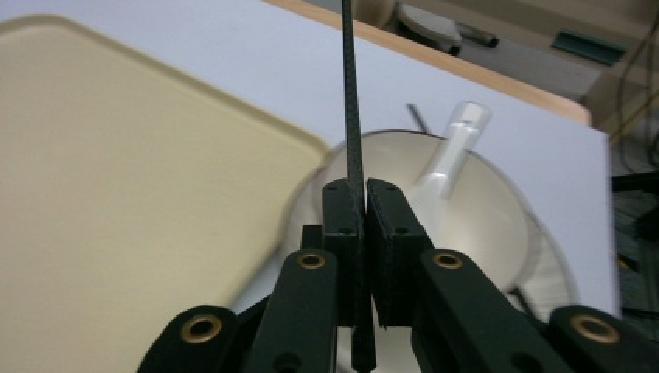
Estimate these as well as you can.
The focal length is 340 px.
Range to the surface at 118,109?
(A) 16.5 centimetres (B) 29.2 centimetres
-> B
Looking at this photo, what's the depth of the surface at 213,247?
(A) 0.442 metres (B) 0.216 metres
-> B
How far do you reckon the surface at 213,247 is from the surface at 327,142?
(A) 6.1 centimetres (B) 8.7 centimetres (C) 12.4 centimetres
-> C
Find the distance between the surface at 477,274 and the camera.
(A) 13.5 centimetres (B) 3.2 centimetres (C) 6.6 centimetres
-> C
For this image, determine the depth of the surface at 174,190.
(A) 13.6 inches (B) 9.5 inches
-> B
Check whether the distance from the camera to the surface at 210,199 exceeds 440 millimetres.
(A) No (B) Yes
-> A
